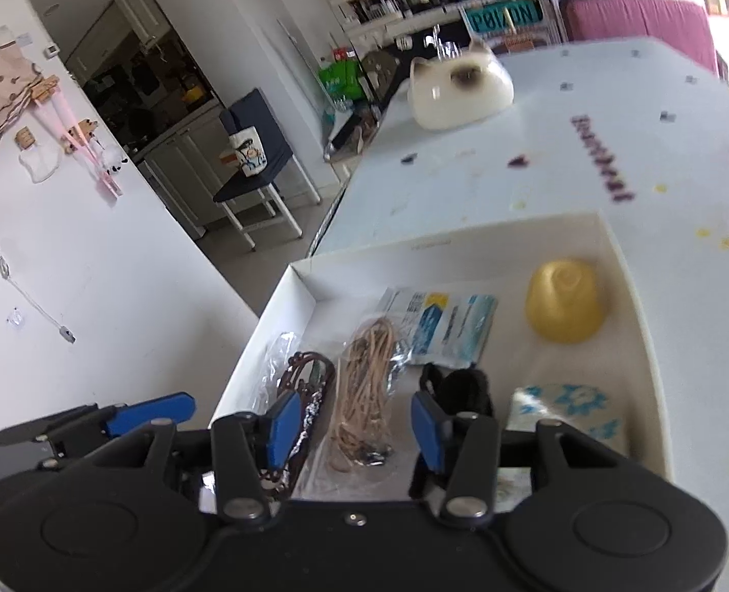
What's nearer the camera in this picture, the spot at (x=656, y=228) or the spot at (x=192, y=270)?
the spot at (x=656, y=228)
How far off is the spot at (x=156, y=229) from whoever took this picture in mm?
approx. 1184mm
Not the pixel distance, the real one: how far is the spot at (x=460, y=338) from the spot at (x=660, y=273) in mm?
approx. 174mm
Estimate the distance between the camera and the spot at (x=495, y=235). Report lengths in mm.
approx. 277mm
Depth to the spot at (x=460, y=338), please. Report lengths in mm.
approx. 266mm
Which object lies further away from the lens, the spot at (x=277, y=156) or the spot at (x=660, y=273)?
the spot at (x=277, y=156)
